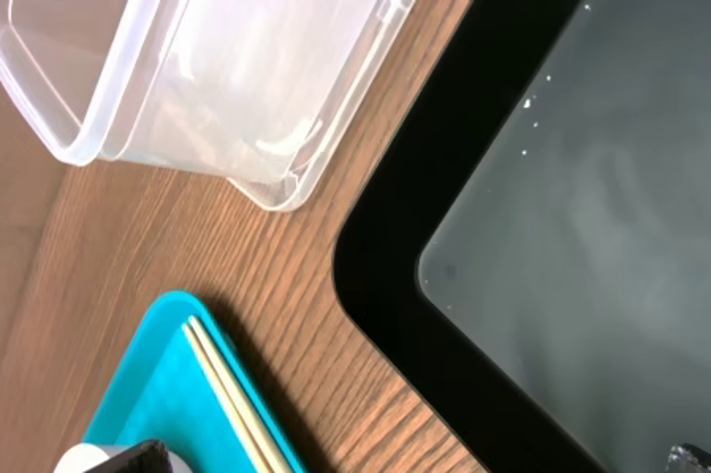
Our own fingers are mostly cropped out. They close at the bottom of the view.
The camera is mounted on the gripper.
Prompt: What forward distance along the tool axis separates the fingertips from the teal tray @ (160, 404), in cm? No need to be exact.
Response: Approximately 20 centimetres.

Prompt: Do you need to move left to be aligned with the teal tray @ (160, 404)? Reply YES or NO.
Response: YES

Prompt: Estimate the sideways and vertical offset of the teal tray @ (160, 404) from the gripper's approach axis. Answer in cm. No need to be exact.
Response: 17 centimetres to the left, then 14 centimetres down.

